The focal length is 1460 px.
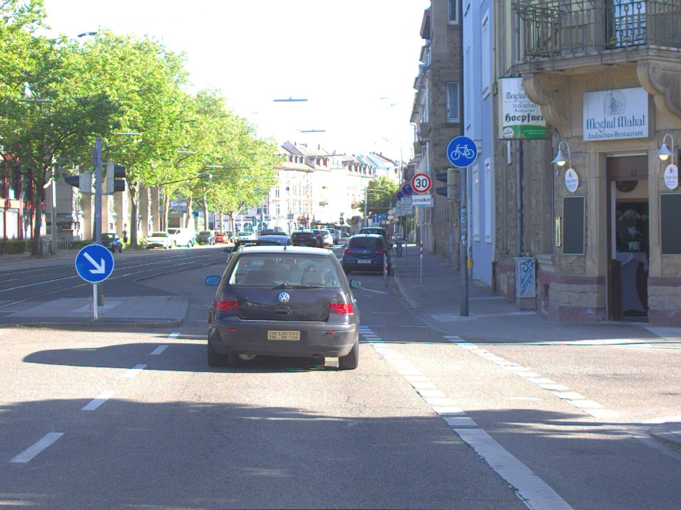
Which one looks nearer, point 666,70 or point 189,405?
point 189,405

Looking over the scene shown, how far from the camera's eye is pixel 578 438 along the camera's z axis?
37.9 ft

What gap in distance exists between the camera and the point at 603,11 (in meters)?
24.1

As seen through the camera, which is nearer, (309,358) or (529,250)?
(309,358)

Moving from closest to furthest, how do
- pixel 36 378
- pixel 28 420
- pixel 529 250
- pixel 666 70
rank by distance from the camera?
1. pixel 28 420
2. pixel 36 378
3. pixel 666 70
4. pixel 529 250

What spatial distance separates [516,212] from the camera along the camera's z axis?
3533cm

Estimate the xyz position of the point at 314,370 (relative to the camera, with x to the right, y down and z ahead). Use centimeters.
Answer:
(-30, 130, 1655)

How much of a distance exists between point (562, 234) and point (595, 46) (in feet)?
15.6

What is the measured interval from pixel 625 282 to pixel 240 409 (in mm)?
13057

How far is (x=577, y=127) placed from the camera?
24413mm

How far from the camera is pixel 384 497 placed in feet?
28.0

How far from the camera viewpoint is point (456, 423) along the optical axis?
12.1 metres

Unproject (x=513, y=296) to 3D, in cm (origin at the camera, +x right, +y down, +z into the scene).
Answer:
(408, 98, 3436)

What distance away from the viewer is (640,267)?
88.1ft

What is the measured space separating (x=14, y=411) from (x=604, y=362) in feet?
27.2

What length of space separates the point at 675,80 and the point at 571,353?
5.14m

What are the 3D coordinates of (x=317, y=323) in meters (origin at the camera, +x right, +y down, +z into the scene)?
(-0.24, 0.72, 15.44)

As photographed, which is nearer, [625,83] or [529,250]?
[625,83]

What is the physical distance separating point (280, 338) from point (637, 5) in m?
11.7

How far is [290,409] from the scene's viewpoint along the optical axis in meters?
12.9

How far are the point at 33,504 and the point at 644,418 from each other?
6394mm

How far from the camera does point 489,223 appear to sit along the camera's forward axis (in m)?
45.0

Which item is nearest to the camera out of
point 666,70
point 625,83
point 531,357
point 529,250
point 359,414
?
point 359,414
